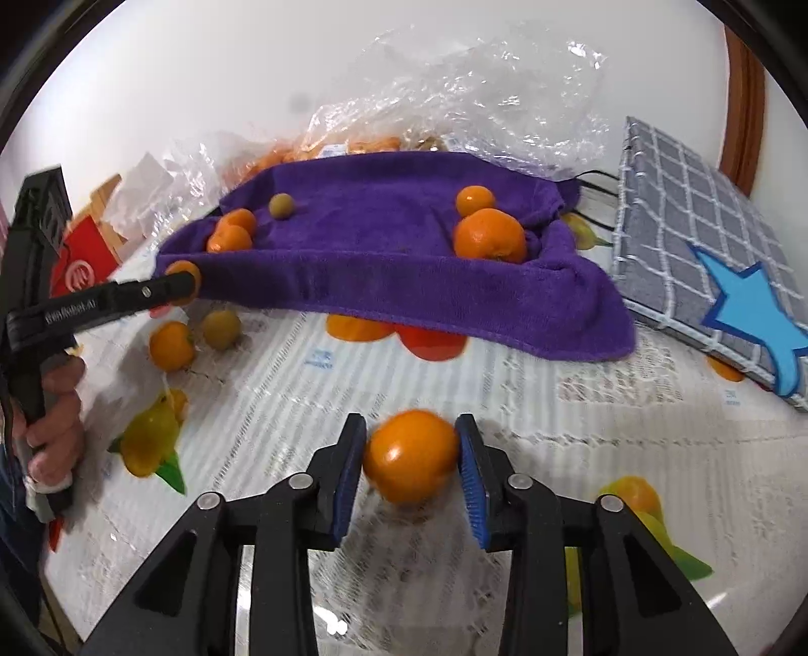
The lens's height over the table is 12.1 centimeters.
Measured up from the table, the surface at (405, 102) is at 9.3 centimeters.
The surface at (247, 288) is 1.6 centimeters above the table.
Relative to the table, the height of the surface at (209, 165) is 7.5 centimeters.
